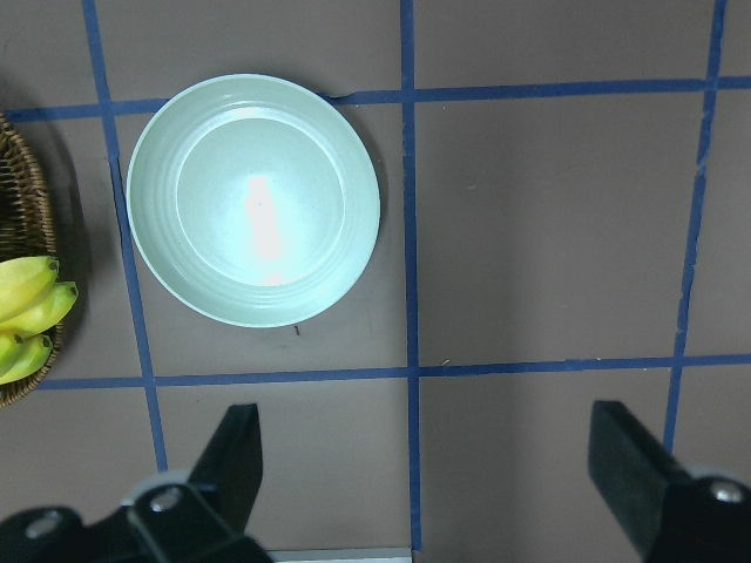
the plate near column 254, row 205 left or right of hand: Left
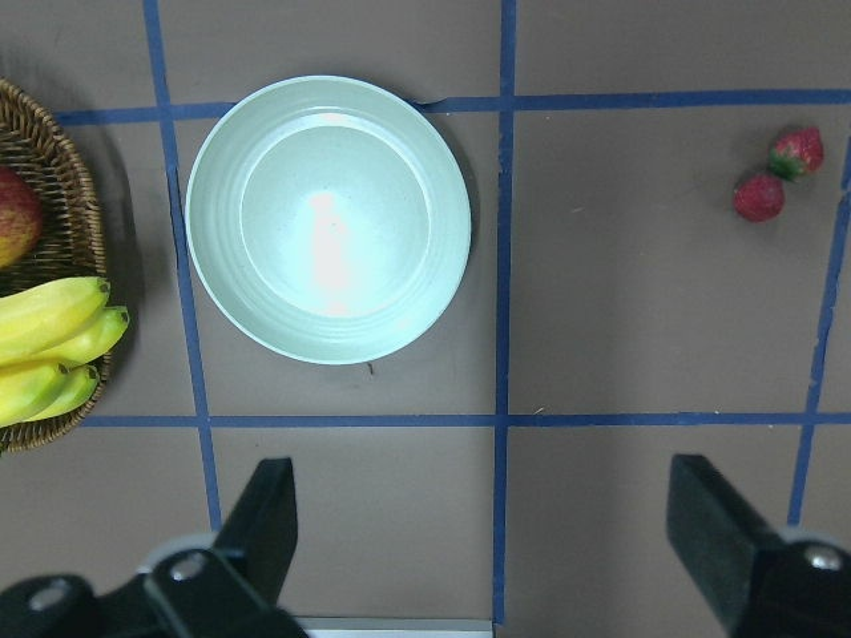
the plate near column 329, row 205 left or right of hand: Left
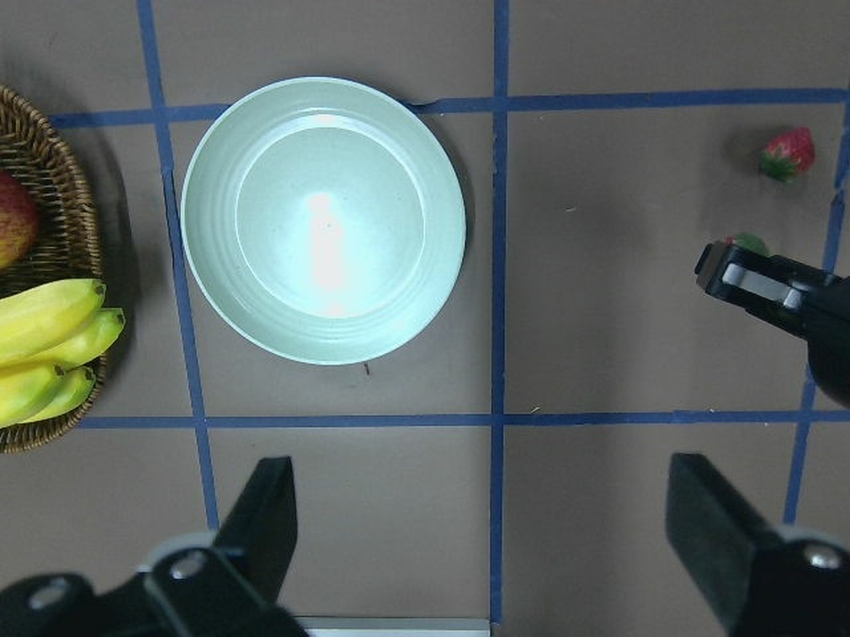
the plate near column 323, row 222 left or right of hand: Left
